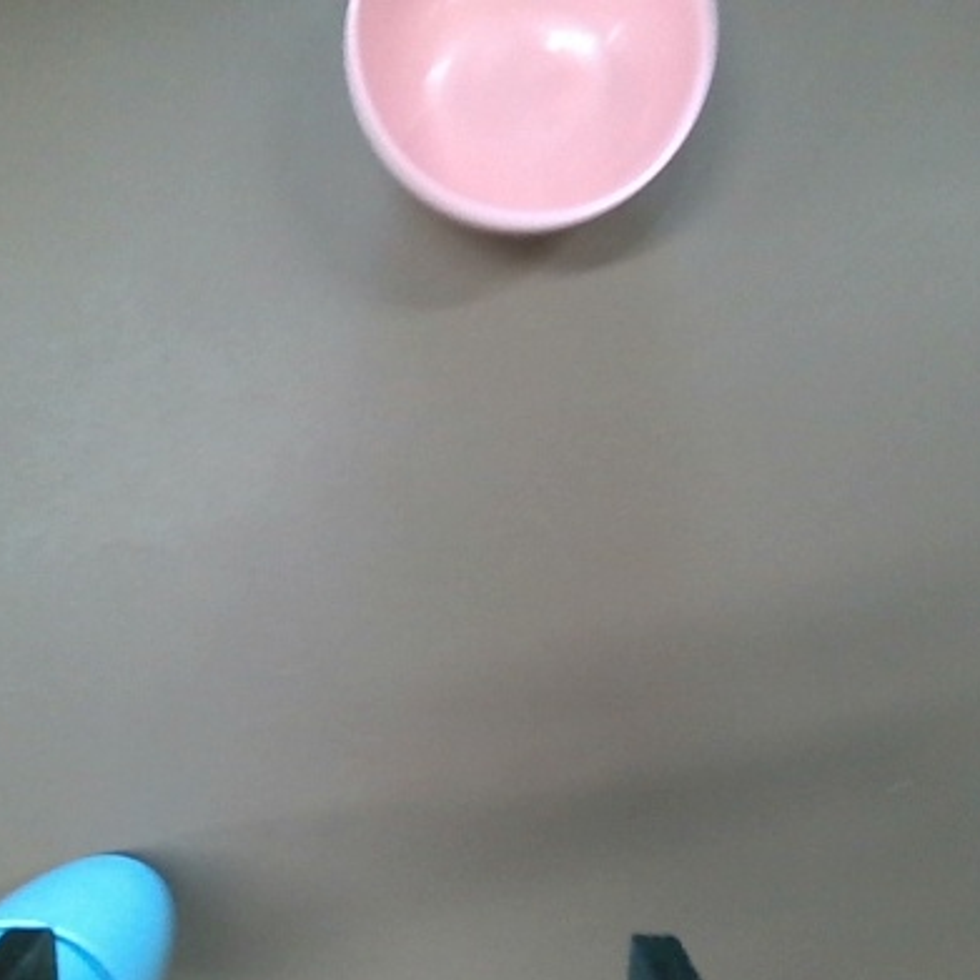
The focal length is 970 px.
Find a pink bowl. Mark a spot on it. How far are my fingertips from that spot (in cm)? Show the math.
Where the fingertips would meet: pixel (353, 958), depth ≈ 16.4 cm
Pink bowl: pixel (525, 114), depth ≈ 39.9 cm
Forward = object depth − fingertip depth = 39.9 − 16.4 = 23.5 cm
Right of the fingertips ≈ 5.5 cm
Down from the fingertips ≈ -26.3 cm
Total distance = √(forward² + right² + down²) = √(23.5² + 5.5² + (-26.3)²) = 35.7 cm
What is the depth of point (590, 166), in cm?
38.9
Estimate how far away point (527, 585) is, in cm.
42.9
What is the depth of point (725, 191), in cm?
41.3
